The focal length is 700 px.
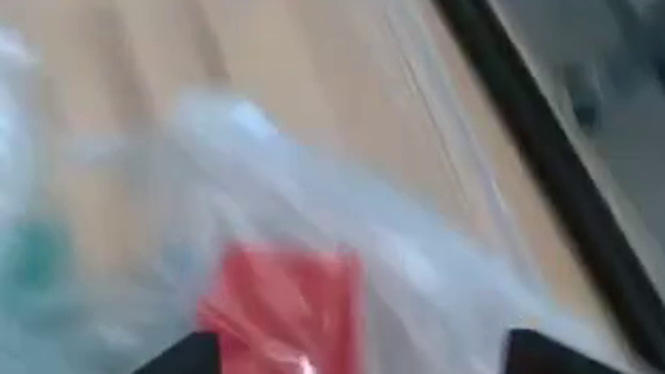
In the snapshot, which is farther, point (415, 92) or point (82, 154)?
point (415, 92)

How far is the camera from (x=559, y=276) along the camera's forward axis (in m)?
0.362

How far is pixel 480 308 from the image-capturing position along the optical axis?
0.341 meters

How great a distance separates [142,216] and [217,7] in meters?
0.139

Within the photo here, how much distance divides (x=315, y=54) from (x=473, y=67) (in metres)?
0.095

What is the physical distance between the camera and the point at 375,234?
34.5 centimetres

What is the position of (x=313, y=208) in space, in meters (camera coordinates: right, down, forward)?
(-0.010, 0.011, 0.346)

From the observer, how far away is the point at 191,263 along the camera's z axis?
0.319 meters

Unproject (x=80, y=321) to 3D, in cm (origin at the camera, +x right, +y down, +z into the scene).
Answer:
(-11.0, 5.9, 29.4)

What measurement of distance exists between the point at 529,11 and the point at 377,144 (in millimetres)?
1333

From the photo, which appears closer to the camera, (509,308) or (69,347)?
(69,347)

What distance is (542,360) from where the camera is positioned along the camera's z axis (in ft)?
0.305

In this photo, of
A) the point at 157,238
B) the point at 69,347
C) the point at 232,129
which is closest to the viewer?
the point at 69,347

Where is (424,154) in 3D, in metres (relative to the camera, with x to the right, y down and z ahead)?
(0.049, -0.016, 0.381)

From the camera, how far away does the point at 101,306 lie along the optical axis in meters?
0.299

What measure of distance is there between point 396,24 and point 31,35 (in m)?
0.205

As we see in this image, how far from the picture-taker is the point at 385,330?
32.1 cm

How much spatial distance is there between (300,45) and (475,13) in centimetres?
11.7

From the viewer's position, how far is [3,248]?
30.2 centimetres

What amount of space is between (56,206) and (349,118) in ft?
0.518

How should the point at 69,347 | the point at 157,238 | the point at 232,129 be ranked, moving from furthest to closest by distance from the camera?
the point at 232,129
the point at 157,238
the point at 69,347

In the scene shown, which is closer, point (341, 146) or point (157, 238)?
point (157, 238)

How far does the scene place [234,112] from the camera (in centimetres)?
36.7
